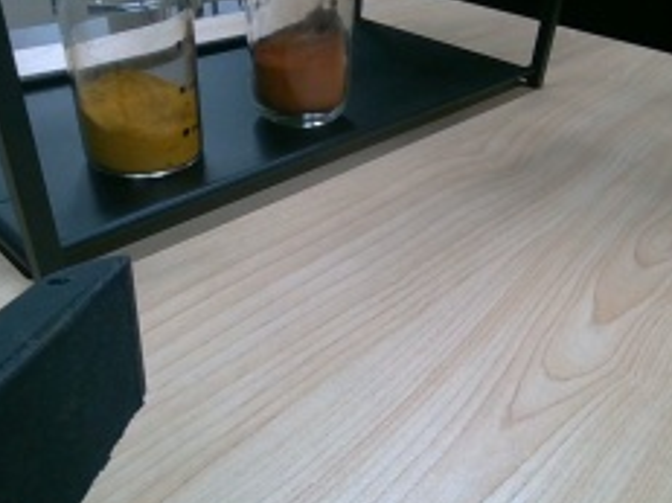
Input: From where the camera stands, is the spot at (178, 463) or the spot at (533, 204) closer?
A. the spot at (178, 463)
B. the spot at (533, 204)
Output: A
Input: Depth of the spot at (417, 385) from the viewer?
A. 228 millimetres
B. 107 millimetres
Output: A
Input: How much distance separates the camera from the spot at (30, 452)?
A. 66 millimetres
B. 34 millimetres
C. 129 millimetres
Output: A
